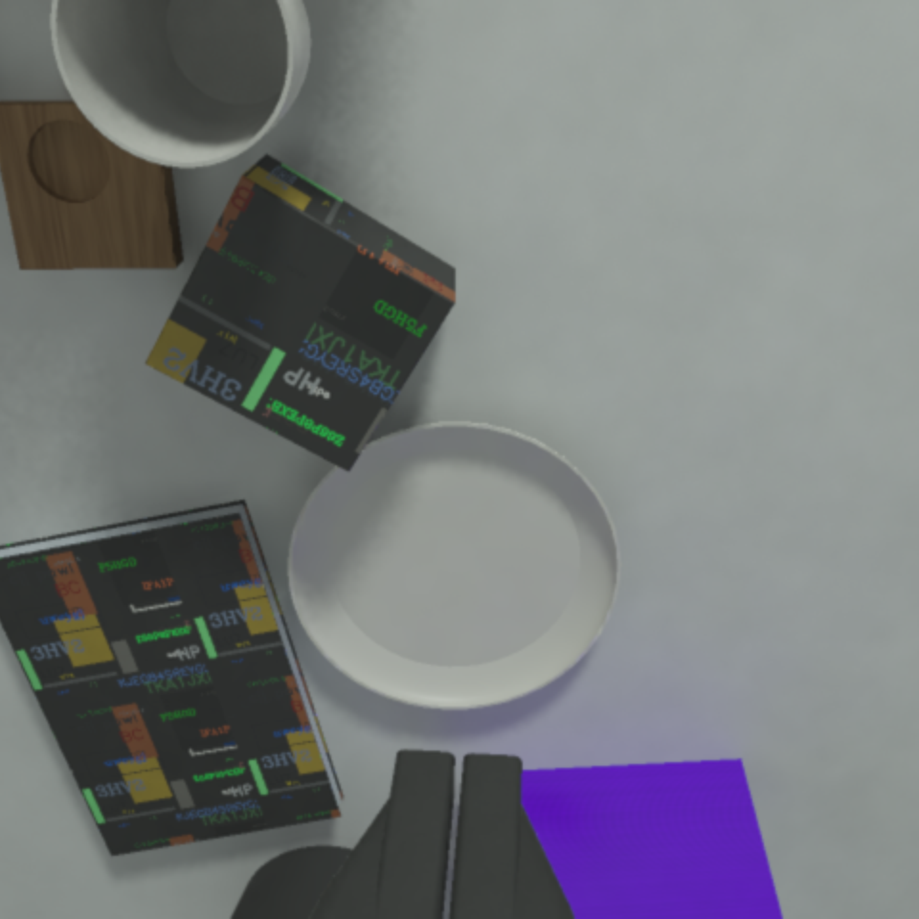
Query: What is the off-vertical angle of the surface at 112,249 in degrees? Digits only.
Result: 90
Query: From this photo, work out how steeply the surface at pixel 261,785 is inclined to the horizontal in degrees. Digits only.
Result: 0
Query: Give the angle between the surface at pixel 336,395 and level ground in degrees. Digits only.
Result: 0
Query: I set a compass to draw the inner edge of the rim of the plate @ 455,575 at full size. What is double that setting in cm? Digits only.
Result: 16.0
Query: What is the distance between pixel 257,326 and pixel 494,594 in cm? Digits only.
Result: 19.4
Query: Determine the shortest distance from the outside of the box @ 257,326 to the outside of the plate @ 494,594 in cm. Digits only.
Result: 0.7
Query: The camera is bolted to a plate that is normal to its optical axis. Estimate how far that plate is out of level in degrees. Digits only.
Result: 25
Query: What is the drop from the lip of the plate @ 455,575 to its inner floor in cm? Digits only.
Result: 1.2
